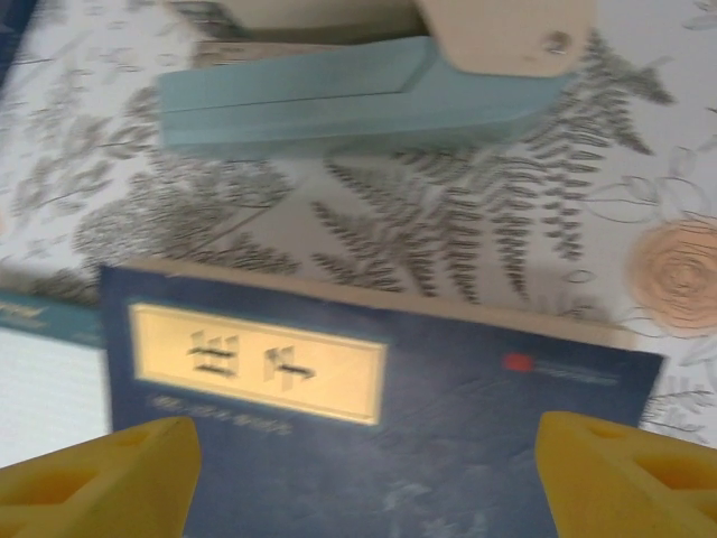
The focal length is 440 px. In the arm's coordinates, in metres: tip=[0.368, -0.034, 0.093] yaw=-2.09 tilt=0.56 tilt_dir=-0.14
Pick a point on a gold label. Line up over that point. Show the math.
Gold label: at (371, 416)
Where the gripper would land: (399, 389)
Error right in the image: about -0.010 m
Error up in the image: about -0.010 m
Image right, in the arm's axes = (cos(yaw), sin(yaw)) = (cos(-2.09), sin(-2.09)) = (-0.496, -0.868)
Image up, in the arm's axes = (-sin(yaw), cos(yaw)) = (0.868, -0.496)
Move = error right * image right + error up * image up = -0.010 * (-0.496, -0.868) + (-0.010) * (0.868, -0.496) = (-0.004, 0.014) m
New position = tip + move = (0.368, -0.034) + (-0.004, 0.014) = (0.364, -0.020) m
Distance to move = sqrt((-0.004)^2 + 0.014^2) = 0.015 m
Lined up to begin with (within 0.02 m)? 0.015 < 0.02, so yes
